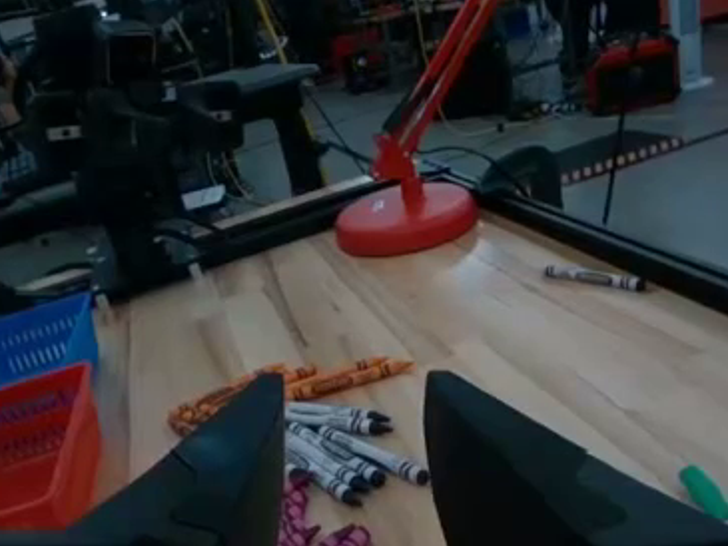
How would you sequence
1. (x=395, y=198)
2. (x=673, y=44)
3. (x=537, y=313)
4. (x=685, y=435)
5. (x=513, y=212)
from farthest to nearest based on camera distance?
(x=673, y=44) → (x=395, y=198) → (x=513, y=212) → (x=537, y=313) → (x=685, y=435)

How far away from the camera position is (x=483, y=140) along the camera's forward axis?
400.7 centimetres

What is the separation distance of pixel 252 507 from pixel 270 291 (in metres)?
0.560

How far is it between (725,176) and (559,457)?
2964 millimetres

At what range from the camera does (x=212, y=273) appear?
0.706 m

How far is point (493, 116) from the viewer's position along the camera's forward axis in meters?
4.432

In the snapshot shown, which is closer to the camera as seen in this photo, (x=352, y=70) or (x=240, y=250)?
(x=240, y=250)

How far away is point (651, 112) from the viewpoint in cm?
374.0

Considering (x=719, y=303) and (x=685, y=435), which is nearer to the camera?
(x=685, y=435)

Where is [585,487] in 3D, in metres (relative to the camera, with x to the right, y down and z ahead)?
(0.023, 0.022, 0.069)

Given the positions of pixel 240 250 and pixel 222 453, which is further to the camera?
pixel 240 250

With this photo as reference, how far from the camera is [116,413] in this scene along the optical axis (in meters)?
0.469

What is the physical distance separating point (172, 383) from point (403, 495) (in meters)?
0.235

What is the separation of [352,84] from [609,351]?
4.917 metres

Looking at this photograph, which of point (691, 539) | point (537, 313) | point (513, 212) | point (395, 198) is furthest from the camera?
point (395, 198)

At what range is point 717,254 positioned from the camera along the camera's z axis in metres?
2.105

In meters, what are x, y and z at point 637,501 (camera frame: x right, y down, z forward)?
(0.027, 0.023, 0.066)

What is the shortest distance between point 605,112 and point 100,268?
3.730 m

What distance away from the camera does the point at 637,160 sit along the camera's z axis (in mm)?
3072

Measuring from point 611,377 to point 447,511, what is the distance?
325 millimetres

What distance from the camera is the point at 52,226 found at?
40.28 inches

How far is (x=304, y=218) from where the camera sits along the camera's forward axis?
757 millimetres

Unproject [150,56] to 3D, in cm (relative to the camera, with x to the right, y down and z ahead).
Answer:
(-18.4, -18.7, 54.7)
